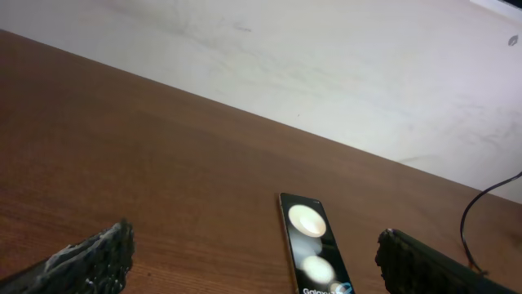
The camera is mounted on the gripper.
- To point my fingers straight at the phone near (321, 278), up or down in my image? Tell me briefly.
- Down from the camera's view.
- Does reaching the phone near (321, 278) mean moving the hand left or right? Tell me briefly.
- Right, no doubt.
- Robot, how far forward along the gripper's pointing direction is the phone near (321, 278) from your fingertips in inches? A rough figure will do. Tell me briefly.
- Looks like 5 in.
